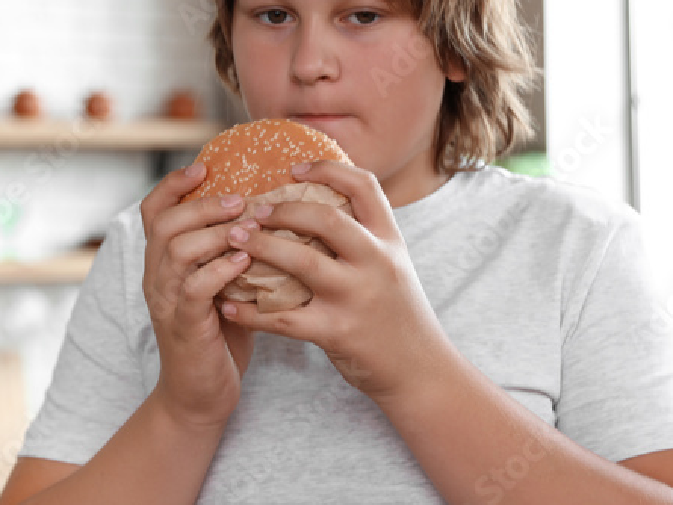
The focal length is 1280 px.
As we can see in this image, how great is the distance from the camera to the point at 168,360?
0.89 metres

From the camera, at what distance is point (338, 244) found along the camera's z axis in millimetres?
844

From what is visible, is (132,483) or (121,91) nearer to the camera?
(132,483)

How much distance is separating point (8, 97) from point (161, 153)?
61 cm

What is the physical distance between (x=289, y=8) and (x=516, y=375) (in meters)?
0.33

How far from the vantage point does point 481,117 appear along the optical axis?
1.15 metres

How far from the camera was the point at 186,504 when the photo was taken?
94 centimetres

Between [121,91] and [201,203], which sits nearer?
[201,203]

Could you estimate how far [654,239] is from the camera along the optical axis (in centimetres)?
354

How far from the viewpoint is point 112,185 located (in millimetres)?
4871

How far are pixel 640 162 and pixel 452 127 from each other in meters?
2.52

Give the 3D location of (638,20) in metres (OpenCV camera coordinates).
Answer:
(0.86, -0.66, 3.60)

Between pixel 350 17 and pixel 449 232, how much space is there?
0.20 meters

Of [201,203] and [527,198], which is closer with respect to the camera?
[201,203]

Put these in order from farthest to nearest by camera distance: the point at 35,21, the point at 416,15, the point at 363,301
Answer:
the point at 35,21, the point at 416,15, the point at 363,301

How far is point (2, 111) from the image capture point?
477 centimetres

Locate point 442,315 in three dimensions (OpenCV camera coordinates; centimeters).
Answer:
(8, 5, 100)

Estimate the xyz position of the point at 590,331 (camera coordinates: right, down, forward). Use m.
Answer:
(0.19, 0.06, 0.97)

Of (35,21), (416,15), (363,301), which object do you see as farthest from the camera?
(35,21)

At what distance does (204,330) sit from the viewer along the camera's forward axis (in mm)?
870

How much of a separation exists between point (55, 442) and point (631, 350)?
0.46 m

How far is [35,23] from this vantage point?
15.8 feet

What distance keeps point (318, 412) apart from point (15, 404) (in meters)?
3.80
